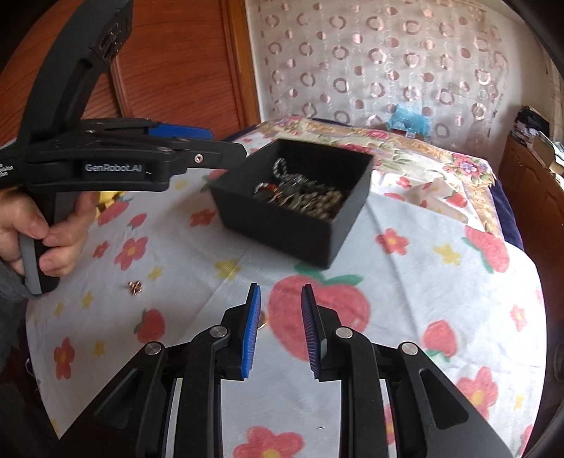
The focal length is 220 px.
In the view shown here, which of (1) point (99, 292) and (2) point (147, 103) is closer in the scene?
(1) point (99, 292)

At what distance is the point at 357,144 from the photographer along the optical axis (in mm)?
1019

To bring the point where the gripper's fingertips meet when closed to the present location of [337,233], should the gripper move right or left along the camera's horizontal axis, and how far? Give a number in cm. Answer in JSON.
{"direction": "right", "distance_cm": 4.2}

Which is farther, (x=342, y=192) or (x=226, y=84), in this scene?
(x=226, y=84)

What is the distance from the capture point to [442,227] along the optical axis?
19.9 centimetres

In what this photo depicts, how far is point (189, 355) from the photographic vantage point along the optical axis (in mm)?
63

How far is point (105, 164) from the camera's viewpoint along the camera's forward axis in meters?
0.065

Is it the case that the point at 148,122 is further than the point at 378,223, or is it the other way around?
the point at 378,223

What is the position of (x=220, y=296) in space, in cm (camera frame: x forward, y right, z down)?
(17.3, -5.1, 5.0)

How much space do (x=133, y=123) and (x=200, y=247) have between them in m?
0.141

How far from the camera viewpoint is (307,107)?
1826mm

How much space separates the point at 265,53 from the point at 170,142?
2.297m

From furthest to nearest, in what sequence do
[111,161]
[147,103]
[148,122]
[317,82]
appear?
[317,82]
[147,103]
[148,122]
[111,161]

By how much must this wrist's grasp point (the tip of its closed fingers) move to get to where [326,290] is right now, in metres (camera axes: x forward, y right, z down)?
(0.039, 0.036, 0.006)

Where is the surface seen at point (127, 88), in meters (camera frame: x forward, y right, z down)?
(0.540, -0.606, -0.587)

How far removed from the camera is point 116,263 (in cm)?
21.2

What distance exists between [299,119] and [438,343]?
1.435m

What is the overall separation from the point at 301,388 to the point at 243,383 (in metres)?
0.039

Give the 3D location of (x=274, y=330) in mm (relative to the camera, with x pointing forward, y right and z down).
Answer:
(149, -5, 68)

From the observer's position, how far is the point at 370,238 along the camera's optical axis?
0.201 metres

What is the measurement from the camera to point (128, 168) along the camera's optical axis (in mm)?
72

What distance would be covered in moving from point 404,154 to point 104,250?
1194 millimetres

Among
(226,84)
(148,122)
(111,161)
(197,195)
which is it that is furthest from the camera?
(226,84)

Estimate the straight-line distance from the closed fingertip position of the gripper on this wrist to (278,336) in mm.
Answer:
39

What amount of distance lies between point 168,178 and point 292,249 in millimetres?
123

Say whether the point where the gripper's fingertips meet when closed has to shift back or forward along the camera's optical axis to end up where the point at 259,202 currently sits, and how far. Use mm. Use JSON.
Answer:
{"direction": "forward", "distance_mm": 39}

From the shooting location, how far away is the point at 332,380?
0.067 metres
